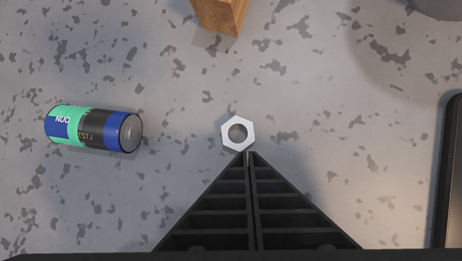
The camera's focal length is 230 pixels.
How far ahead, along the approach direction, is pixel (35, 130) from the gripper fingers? 50 mm
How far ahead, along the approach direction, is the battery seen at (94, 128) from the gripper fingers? 23 mm
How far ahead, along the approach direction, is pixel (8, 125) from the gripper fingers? 55 mm
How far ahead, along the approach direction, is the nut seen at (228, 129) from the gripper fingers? 26 mm
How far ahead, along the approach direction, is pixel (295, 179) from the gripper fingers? 9 mm
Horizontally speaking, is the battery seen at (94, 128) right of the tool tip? no
